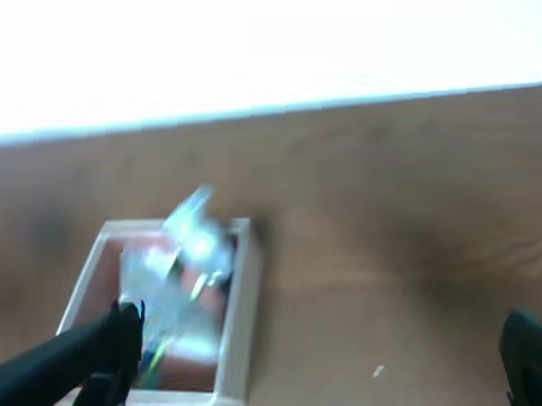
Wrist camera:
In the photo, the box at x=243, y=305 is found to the left of the gripper.
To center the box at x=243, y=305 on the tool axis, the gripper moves 87 mm left and 208 mm down.
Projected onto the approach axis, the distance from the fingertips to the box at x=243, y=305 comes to 257 mm.
